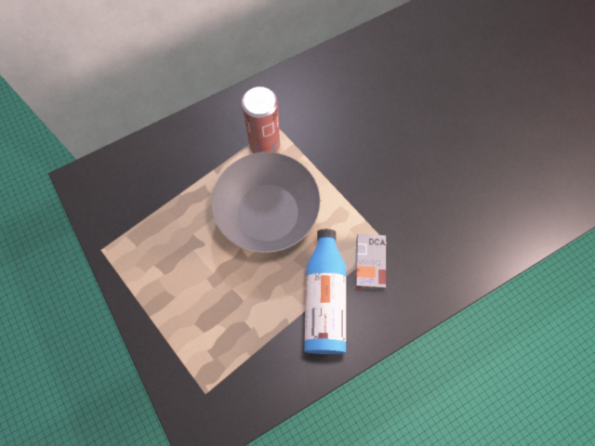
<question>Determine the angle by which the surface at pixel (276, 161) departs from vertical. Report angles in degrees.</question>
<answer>29</answer>
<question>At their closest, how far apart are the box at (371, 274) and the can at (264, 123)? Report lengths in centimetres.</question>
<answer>20</answer>
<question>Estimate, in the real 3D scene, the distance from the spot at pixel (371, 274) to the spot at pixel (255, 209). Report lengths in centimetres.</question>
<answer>21</answer>
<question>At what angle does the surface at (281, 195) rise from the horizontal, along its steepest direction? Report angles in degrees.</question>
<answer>0</answer>
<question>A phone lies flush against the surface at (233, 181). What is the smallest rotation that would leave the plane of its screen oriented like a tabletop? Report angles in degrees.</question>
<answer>56</answer>
